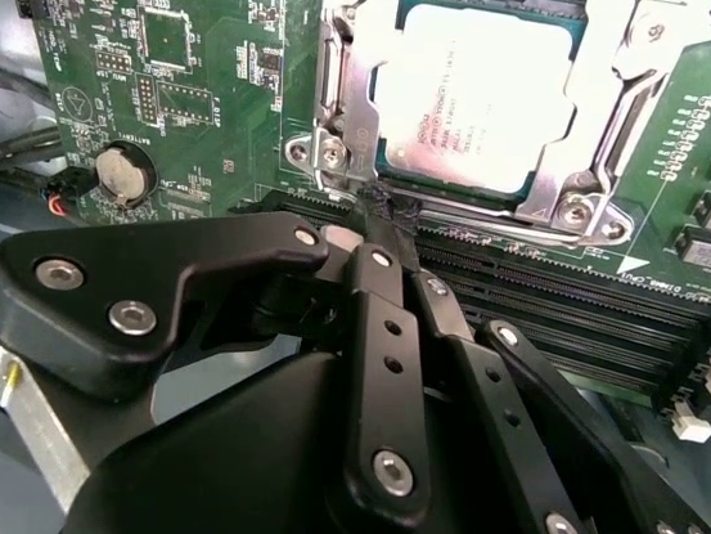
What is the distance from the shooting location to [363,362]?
0.263 ft

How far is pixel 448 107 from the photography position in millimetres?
129

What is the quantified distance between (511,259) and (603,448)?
7.3 cm

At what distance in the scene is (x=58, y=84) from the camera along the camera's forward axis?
0.171 m

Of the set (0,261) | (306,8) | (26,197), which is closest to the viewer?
(0,261)

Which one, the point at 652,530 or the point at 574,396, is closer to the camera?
the point at 652,530

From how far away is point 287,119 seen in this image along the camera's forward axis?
0.153m

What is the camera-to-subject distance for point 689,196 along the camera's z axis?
132mm

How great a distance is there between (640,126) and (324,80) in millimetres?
80

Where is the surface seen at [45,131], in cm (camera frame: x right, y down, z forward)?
(-12.5, -5.4, 19.9)

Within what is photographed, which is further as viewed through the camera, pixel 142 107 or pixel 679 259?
pixel 142 107

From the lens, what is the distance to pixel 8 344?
0.068m

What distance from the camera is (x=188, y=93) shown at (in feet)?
0.519

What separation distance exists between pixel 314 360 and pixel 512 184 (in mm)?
80

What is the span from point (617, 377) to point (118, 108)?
0.189 meters

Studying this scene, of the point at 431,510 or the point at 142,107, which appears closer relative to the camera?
the point at 431,510

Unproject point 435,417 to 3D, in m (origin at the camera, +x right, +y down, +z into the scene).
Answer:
(0.014, 0.026, 0.089)

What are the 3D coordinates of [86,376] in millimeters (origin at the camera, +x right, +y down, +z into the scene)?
(-35, 14, 66)

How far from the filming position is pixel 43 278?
6.9cm

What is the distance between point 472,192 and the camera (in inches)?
5.74

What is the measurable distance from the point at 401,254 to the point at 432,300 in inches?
0.71

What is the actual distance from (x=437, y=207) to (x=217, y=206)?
79 millimetres

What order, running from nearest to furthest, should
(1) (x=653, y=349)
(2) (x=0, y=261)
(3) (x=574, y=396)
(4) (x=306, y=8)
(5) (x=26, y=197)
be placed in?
(2) (x=0, y=261), (3) (x=574, y=396), (4) (x=306, y=8), (1) (x=653, y=349), (5) (x=26, y=197)
